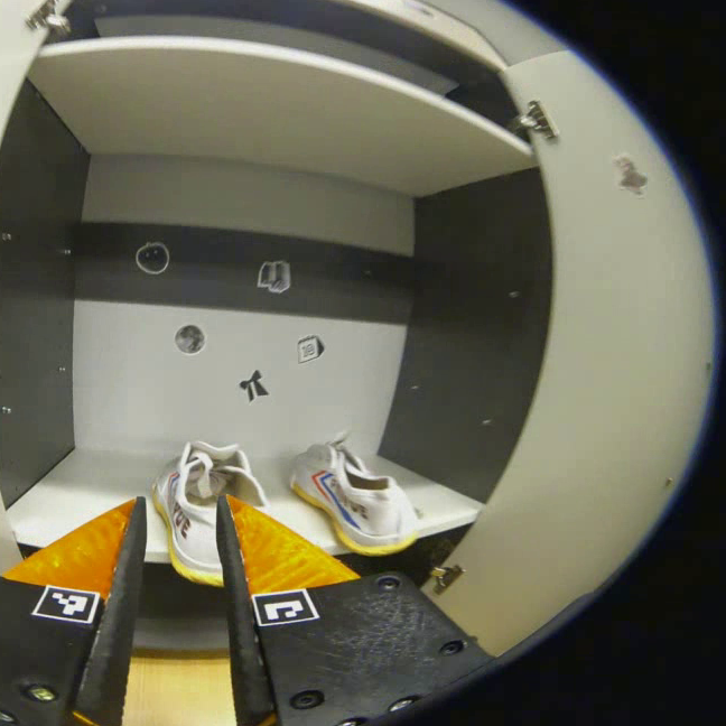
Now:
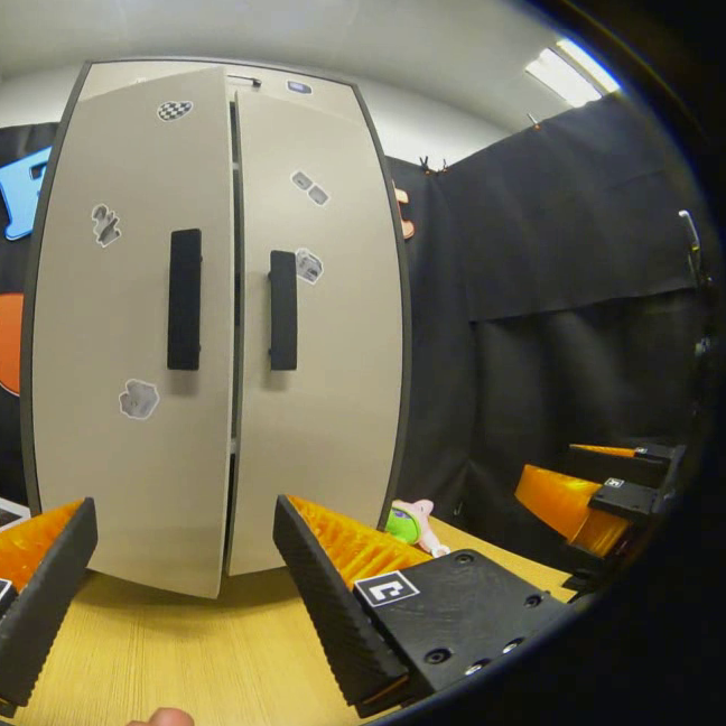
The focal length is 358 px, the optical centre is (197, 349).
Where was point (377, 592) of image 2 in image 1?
on the gripper
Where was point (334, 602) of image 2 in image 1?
on the gripper
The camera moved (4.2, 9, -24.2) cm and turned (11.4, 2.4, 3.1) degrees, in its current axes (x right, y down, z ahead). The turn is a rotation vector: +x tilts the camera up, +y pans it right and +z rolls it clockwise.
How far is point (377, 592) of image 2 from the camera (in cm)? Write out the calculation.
In image 1: it moves with the camera, so can't triangulate
Estimated depth ≈ 6.3 cm
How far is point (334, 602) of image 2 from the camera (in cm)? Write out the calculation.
In image 1: it moves with the camera, so can't triangulate
Estimated depth ≈ 7.1 cm
